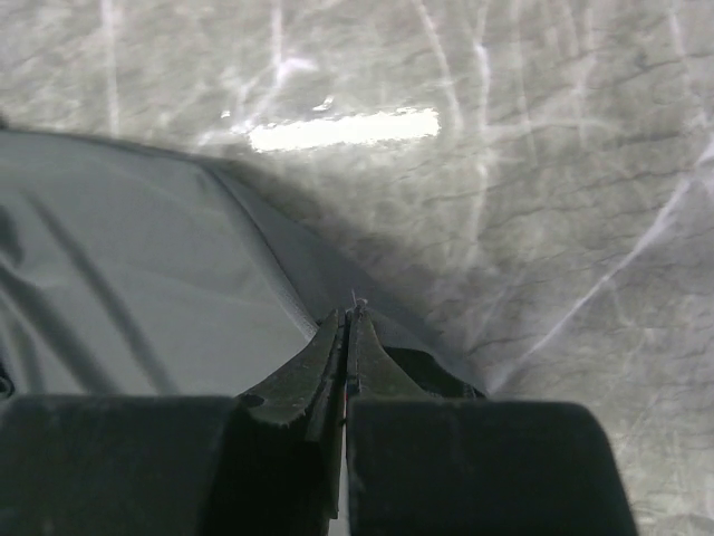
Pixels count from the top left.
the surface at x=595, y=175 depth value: 16.1 cm
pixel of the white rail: not in this picture
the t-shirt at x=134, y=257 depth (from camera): 28.9 cm
